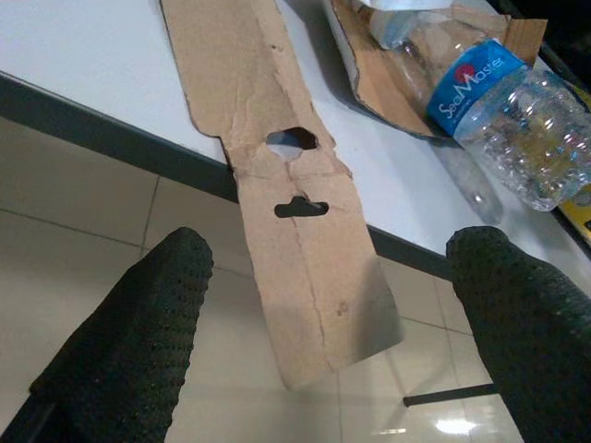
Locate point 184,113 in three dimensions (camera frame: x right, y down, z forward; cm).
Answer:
(-3.6, -3.5, 12.1)

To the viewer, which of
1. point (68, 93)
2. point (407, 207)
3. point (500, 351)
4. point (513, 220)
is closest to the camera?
point (500, 351)

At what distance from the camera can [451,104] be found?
20.6cm

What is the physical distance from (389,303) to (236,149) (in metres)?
0.069

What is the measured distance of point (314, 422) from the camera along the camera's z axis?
832 mm

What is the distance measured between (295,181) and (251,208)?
0.019m

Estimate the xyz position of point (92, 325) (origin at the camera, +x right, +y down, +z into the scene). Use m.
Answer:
(-0.034, 0.017, 0.062)

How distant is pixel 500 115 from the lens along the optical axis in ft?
0.632

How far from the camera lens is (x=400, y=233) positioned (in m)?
0.160

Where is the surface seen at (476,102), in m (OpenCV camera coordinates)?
(0.094, -0.063, 0.196)

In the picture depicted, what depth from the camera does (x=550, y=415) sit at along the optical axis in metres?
0.060

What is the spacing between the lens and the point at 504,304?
0.073 m

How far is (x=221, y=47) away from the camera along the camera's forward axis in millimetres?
136

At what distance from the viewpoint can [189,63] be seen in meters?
0.130

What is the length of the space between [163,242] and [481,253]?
7.3cm

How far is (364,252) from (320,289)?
22 millimetres

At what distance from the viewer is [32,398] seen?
5.3 cm

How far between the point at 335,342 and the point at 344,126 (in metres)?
0.101

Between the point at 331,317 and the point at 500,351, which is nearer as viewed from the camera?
the point at 500,351

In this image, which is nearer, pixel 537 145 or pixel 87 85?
pixel 87 85

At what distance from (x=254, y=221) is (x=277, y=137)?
37mm

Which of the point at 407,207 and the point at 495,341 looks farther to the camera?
the point at 407,207

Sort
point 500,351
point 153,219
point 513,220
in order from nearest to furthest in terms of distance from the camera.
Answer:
point 500,351
point 513,220
point 153,219
